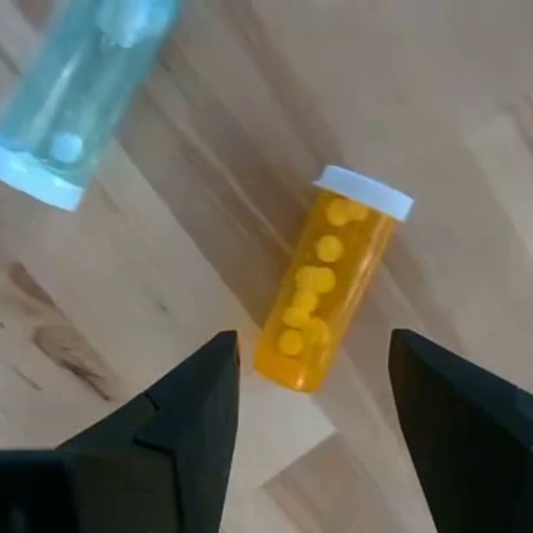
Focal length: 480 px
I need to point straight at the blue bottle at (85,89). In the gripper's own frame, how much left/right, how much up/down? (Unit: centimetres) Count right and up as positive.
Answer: [-5.9, 5.5]
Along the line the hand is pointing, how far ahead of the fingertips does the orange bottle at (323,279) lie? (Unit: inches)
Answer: 1.0
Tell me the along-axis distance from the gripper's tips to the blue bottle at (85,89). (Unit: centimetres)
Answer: 3.2
